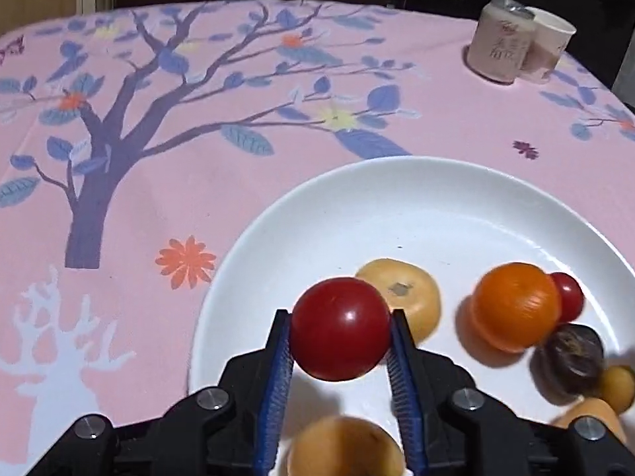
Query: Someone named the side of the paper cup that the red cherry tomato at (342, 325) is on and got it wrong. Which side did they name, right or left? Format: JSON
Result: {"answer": "right"}
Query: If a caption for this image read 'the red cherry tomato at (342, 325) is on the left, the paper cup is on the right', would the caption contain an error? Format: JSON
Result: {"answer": "no"}
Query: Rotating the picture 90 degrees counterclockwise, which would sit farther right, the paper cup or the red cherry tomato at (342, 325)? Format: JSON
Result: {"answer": "the red cherry tomato"}
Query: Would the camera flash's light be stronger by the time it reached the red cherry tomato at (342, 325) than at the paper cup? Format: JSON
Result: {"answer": "yes"}
